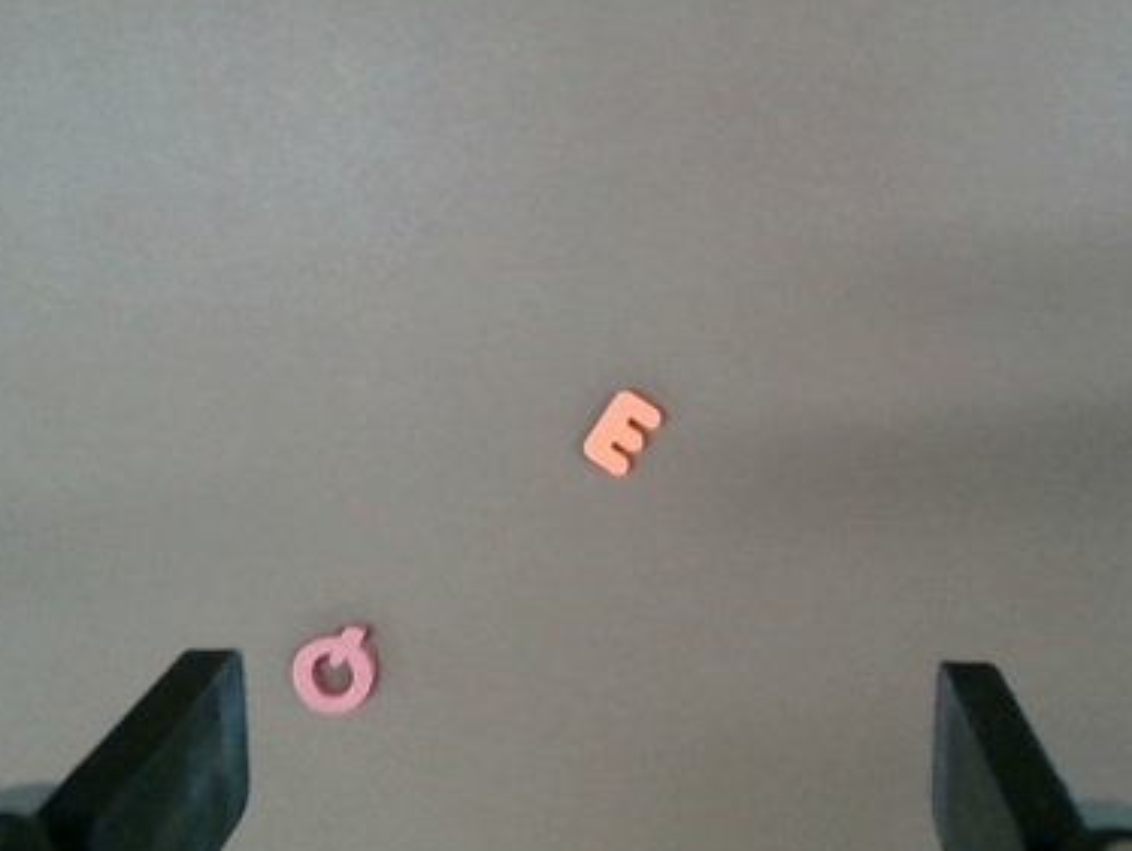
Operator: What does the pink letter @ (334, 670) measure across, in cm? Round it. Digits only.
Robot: 3
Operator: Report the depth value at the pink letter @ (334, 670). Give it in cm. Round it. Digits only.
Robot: 49
